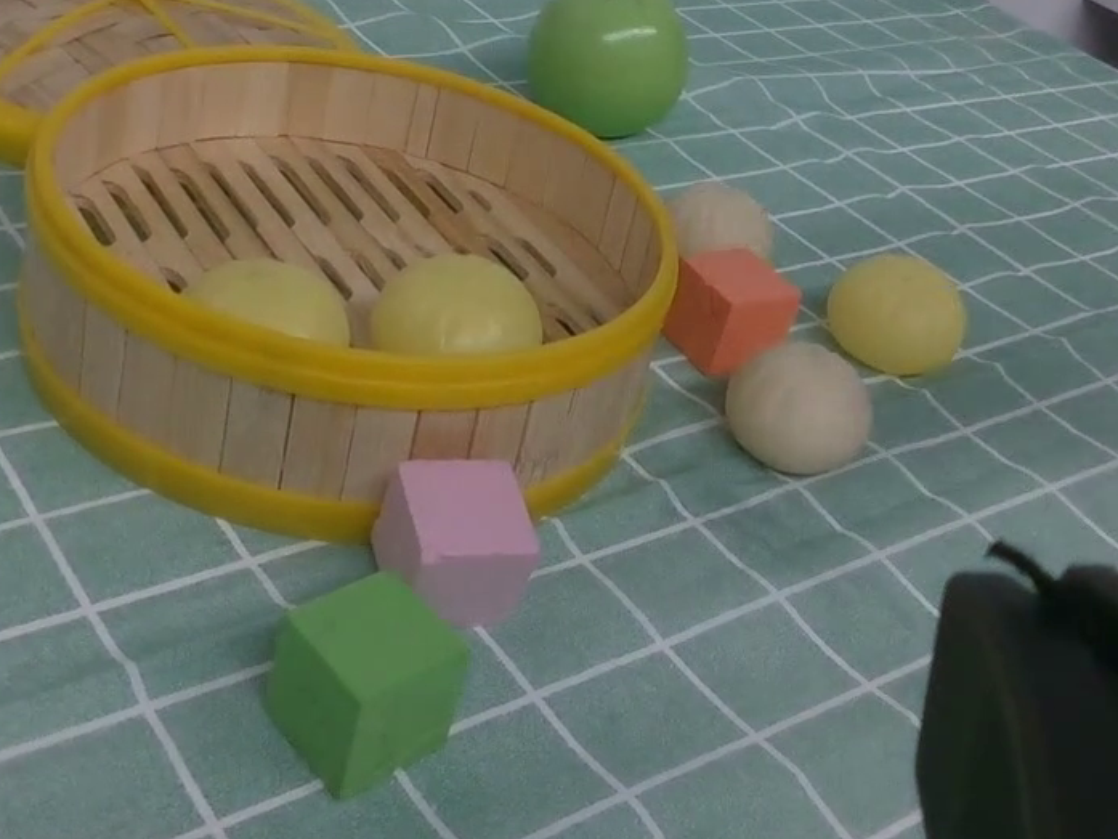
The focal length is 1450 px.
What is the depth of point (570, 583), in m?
0.430
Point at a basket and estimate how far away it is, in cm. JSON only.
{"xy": [336, 371], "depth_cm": 39.1}
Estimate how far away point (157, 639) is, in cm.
37.5
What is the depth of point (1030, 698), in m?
0.095
